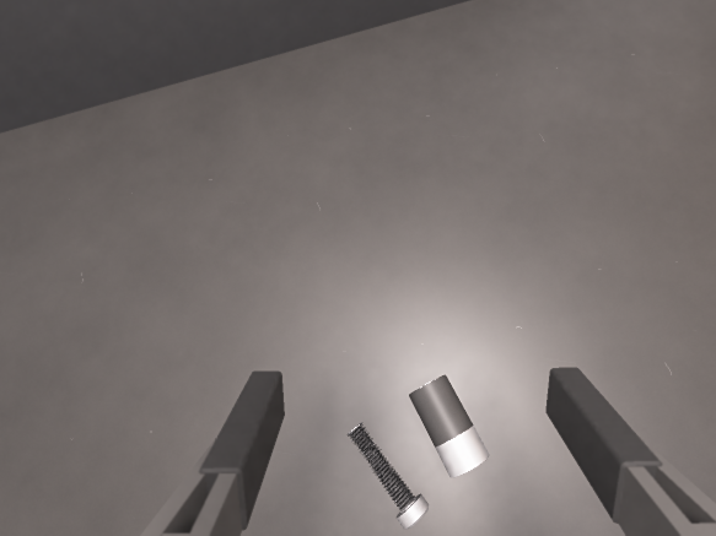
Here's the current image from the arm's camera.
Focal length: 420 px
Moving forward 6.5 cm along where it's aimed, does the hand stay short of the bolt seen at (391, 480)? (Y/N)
Y

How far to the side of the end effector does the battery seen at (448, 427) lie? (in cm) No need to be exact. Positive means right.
3

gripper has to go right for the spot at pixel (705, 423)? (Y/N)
Y

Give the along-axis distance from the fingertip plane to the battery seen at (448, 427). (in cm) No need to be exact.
11

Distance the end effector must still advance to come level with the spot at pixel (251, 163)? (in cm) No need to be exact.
25

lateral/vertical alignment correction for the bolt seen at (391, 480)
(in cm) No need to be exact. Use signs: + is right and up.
0, -12

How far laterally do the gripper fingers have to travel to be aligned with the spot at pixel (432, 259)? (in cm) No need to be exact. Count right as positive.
3

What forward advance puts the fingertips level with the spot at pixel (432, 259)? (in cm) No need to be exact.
19

